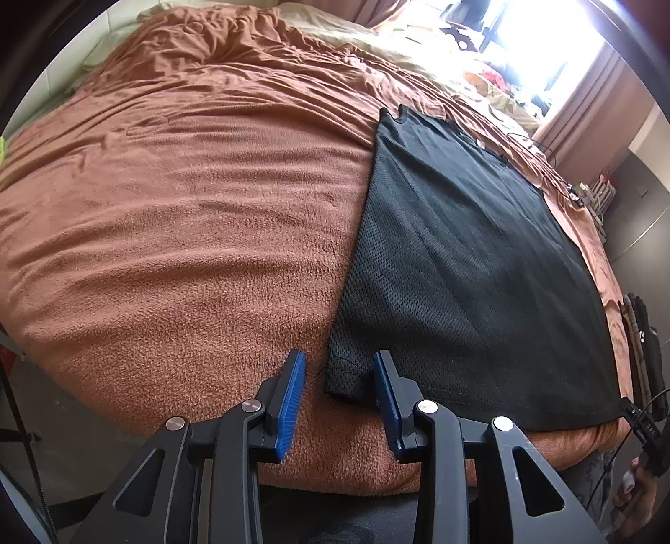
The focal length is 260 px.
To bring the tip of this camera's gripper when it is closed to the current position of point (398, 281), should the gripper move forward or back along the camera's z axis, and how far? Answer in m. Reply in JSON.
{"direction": "forward", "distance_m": 0.024}

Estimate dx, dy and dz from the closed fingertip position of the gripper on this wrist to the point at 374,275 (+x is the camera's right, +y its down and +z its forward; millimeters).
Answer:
(22, -43, 20)

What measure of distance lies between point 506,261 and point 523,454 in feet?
0.714

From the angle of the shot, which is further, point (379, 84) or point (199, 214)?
point (379, 84)

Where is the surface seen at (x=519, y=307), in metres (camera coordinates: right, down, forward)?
(0.163, 0.016, 0.187)

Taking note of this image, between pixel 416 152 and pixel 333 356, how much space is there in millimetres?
283

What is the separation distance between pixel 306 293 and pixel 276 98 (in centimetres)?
30.9

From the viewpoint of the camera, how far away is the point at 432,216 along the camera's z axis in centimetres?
20.9

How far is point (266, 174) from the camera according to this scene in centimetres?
18.3

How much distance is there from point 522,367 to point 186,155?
1.068ft

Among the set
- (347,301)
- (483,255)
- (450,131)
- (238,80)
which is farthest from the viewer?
(450,131)

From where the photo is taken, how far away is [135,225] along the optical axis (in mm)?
123

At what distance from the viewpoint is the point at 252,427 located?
2.74 inches

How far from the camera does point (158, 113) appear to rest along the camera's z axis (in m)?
0.202

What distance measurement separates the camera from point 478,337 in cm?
15.2

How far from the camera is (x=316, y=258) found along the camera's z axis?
0.153m

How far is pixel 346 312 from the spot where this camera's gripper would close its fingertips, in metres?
0.024

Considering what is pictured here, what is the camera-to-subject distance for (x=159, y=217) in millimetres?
131

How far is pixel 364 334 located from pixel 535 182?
0.733 metres

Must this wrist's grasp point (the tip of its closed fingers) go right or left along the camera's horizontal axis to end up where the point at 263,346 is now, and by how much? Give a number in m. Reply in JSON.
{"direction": "left", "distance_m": 0.034}

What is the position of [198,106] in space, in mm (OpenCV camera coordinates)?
(-174, -231, 225)

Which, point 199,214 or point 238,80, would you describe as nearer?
point 199,214

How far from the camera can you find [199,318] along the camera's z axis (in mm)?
112

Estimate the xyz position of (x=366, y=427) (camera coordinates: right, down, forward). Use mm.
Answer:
(14, 65, 109)

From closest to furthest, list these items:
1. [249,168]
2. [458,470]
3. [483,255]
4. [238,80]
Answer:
[458,470] < [249,168] < [483,255] < [238,80]

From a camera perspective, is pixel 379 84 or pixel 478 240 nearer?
pixel 478 240

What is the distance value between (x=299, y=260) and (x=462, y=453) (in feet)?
0.413
